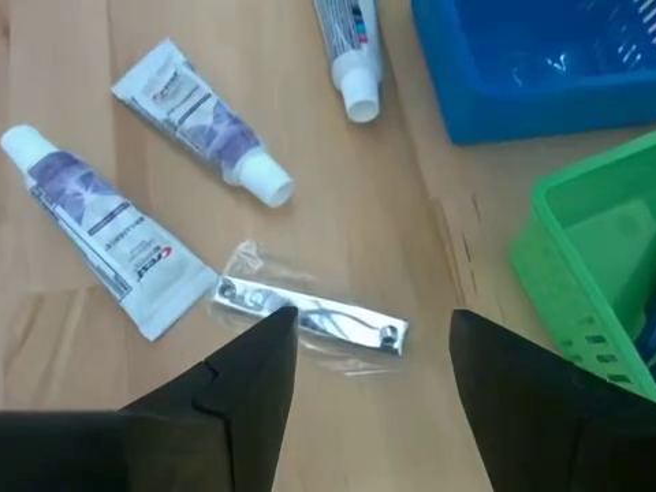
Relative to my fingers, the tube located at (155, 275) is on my left.
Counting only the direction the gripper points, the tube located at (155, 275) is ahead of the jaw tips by 6.8 cm.
